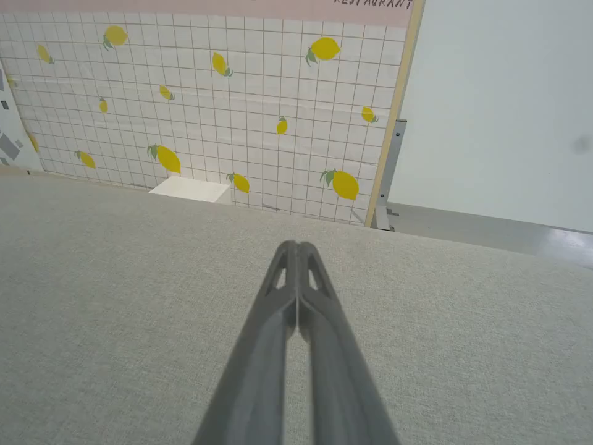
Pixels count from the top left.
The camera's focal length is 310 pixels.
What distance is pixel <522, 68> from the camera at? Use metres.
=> Roughly 0.794 metres
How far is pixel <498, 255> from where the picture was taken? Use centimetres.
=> Roughly 39.4 centimetres
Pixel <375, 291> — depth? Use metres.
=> Roughly 0.309 metres
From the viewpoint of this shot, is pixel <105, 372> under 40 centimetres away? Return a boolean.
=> True
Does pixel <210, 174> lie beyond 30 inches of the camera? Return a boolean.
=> True
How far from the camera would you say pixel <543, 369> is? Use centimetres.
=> Roughly 25.3 centimetres
